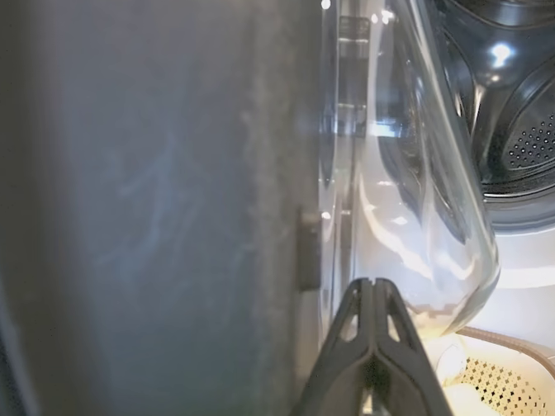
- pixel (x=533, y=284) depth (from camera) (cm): 47
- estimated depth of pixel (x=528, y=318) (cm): 49
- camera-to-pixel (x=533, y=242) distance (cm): 46
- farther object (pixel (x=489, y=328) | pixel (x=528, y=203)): pixel (x=489, y=328)
